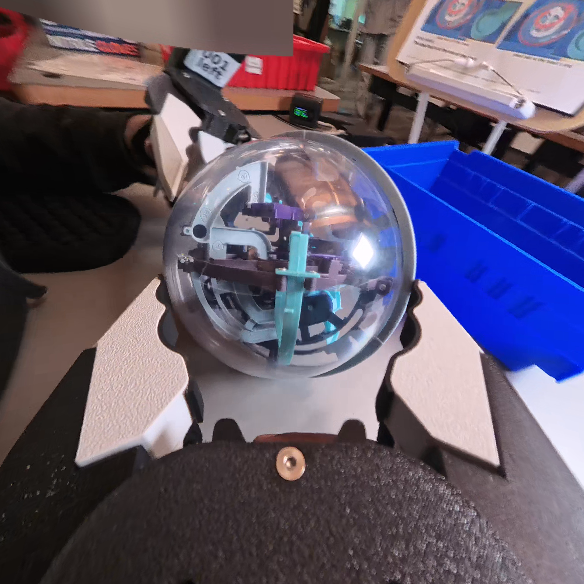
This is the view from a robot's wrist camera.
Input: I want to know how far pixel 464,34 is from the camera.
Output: 0.368m
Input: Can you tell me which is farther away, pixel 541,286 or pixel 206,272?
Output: pixel 541,286
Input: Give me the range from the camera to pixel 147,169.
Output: 0.270m
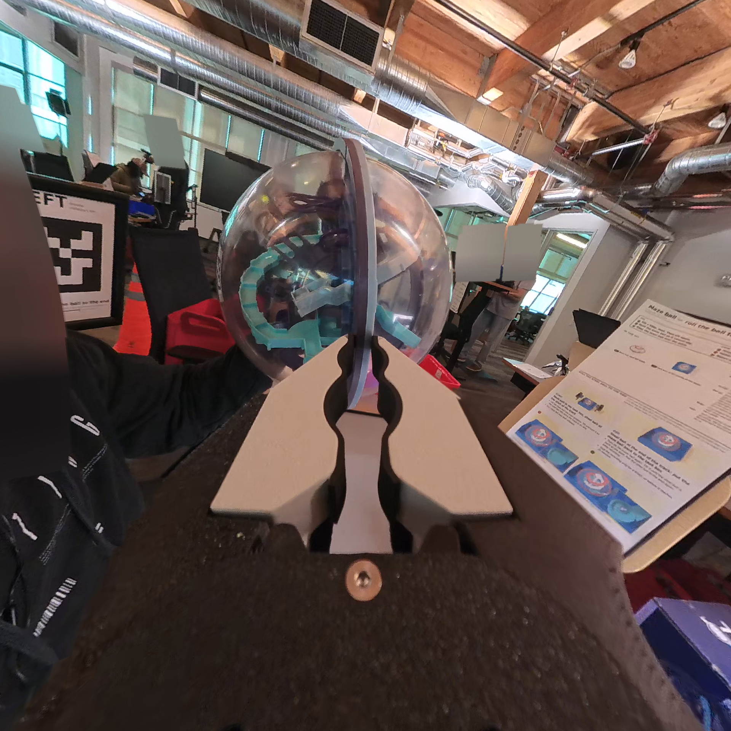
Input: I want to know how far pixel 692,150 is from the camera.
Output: 2.784m
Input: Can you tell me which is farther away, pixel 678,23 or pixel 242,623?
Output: pixel 678,23
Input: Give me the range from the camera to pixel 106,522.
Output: 0.371m
